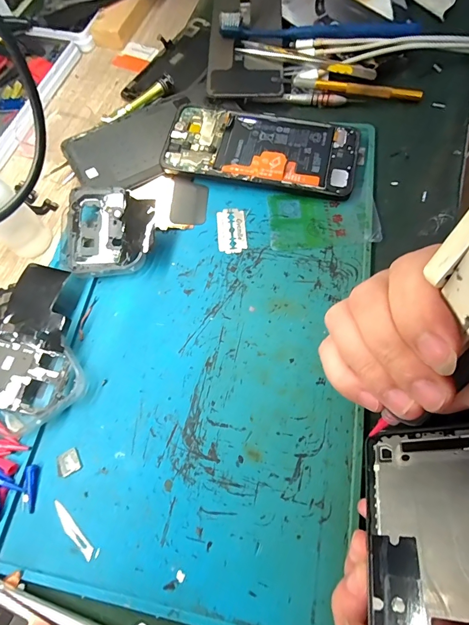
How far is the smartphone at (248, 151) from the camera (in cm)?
29.7
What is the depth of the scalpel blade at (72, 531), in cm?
21.3
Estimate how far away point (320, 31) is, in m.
0.328
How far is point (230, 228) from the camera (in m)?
0.280
